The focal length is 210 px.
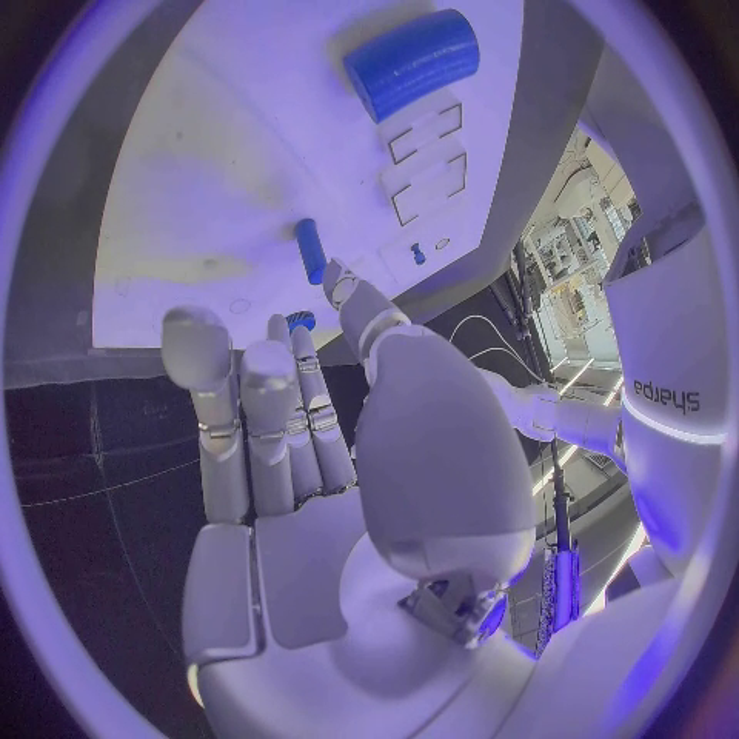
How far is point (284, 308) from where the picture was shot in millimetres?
239

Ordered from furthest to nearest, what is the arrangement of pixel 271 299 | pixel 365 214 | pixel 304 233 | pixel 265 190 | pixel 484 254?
1. pixel 484 254
2. pixel 271 299
3. pixel 365 214
4. pixel 304 233
5. pixel 265 190

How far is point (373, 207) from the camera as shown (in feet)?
0.541

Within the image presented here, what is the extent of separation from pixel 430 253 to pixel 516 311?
0.652m

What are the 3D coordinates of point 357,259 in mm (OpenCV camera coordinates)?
(-5, -100, 225)

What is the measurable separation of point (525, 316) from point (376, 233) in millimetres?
754

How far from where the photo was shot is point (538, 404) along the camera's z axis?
1.267 feet

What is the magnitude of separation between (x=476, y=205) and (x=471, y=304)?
58.0 cm

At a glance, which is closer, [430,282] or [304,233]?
[304,233]

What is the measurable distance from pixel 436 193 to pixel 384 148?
0.059 m

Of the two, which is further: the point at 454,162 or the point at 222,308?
the point at 222,308

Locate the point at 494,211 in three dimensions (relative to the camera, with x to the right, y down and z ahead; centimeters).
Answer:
(19.7, -18.7, 23.6)

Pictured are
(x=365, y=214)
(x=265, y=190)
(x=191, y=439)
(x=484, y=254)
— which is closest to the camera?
(x=265, y=190)

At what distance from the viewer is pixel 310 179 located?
117 mm

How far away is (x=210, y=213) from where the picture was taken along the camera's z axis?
0.095m

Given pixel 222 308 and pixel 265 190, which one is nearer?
pixel 265 190

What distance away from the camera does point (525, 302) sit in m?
0.622

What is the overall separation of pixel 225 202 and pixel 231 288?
0.078 m

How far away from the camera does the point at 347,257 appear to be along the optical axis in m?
0.214

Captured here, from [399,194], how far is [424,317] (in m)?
0.549

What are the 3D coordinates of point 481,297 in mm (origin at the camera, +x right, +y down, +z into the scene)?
(463, -221, 713)

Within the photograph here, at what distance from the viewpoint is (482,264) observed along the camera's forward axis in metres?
0.423

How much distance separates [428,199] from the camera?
153 mm
